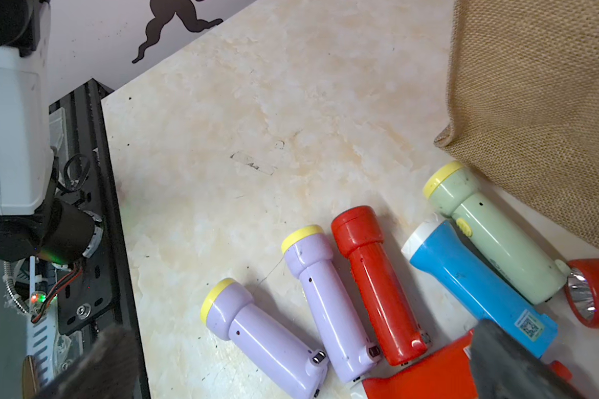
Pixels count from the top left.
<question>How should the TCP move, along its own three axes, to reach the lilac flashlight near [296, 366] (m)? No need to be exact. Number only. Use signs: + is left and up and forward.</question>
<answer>[0.01, -0.18, 0.11]</answer>
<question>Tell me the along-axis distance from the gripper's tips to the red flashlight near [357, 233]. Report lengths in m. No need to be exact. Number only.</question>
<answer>0.18</answer>
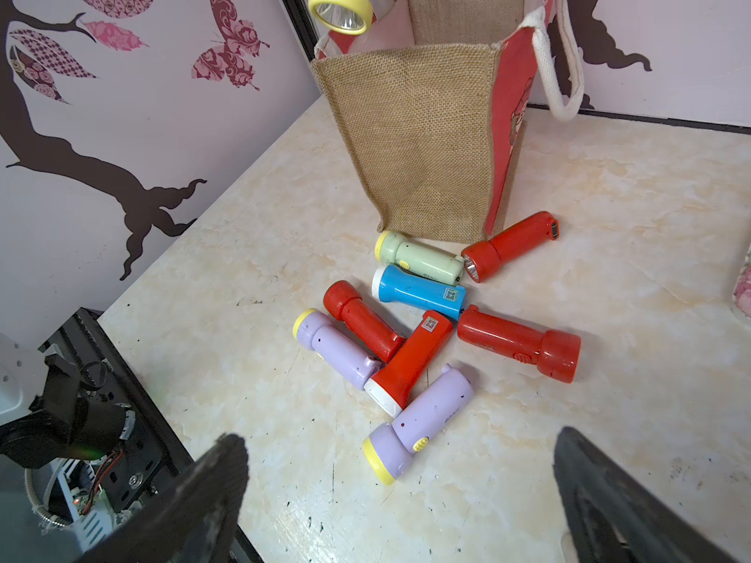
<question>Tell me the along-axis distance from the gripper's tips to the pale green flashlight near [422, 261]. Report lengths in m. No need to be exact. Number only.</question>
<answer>0.31</answer>
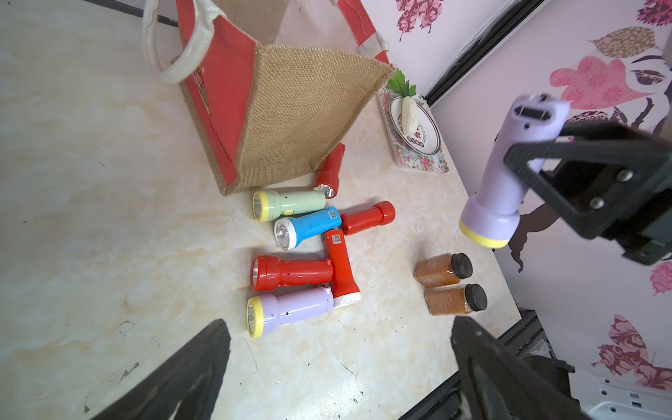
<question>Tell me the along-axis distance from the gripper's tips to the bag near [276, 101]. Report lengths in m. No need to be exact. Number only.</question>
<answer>0.21</answer>
